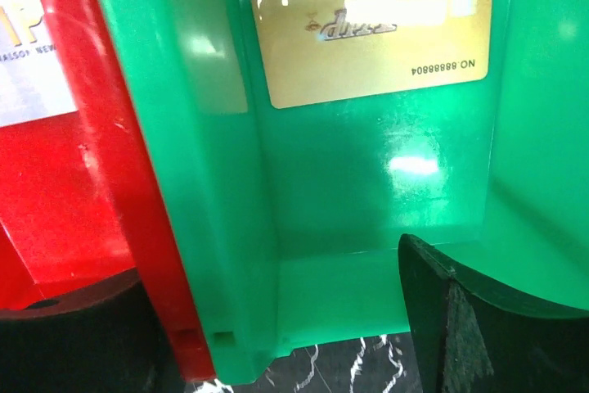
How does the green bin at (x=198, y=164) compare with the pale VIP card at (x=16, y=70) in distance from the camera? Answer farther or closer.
Closer.
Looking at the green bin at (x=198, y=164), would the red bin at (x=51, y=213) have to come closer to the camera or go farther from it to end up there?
Closer.
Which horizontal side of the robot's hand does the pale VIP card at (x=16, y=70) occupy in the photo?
Left.
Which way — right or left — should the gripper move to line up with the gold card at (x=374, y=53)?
Right.
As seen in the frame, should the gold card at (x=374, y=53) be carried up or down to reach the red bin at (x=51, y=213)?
Down.
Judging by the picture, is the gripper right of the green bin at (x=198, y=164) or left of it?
Right.
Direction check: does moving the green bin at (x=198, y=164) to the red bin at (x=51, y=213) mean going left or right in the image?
Left.
